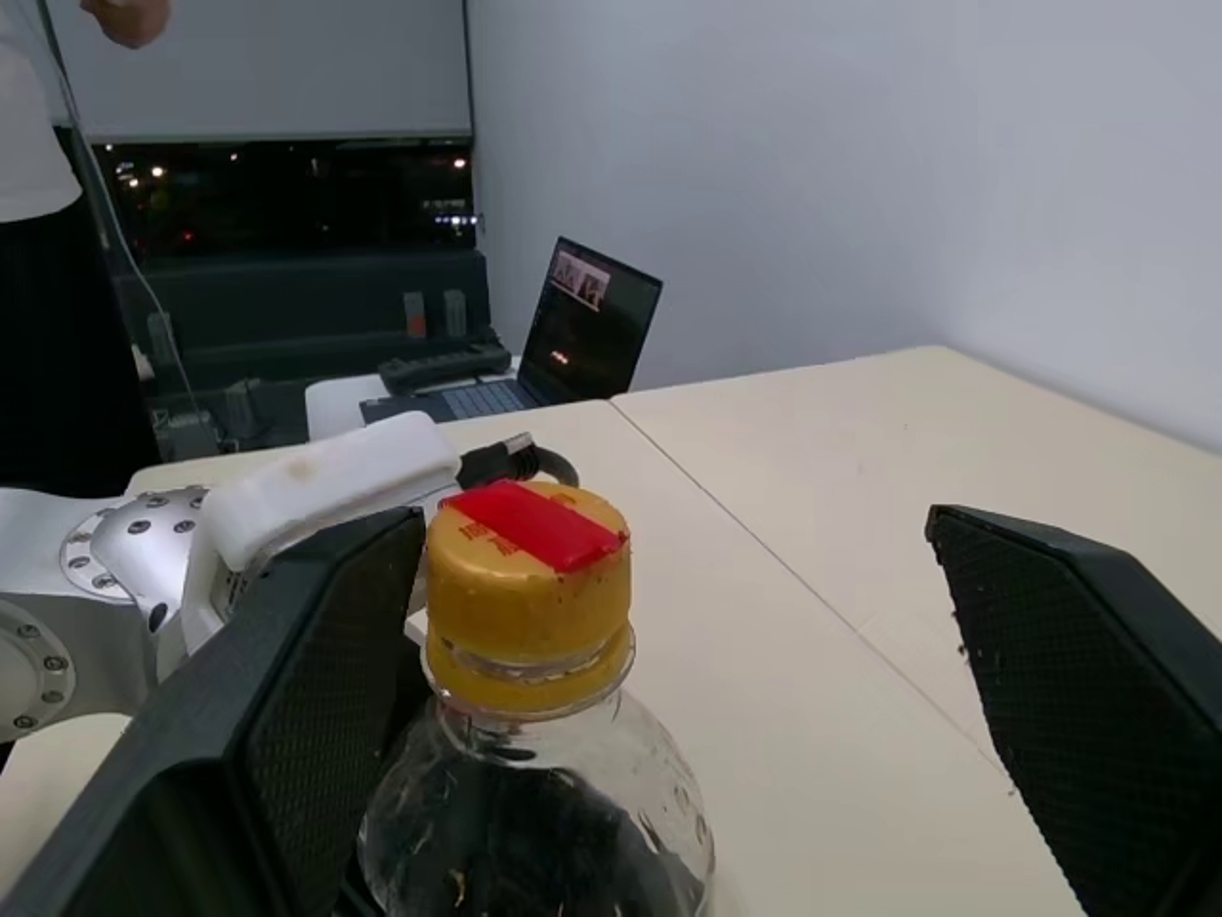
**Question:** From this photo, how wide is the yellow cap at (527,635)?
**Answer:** 26 millimetres

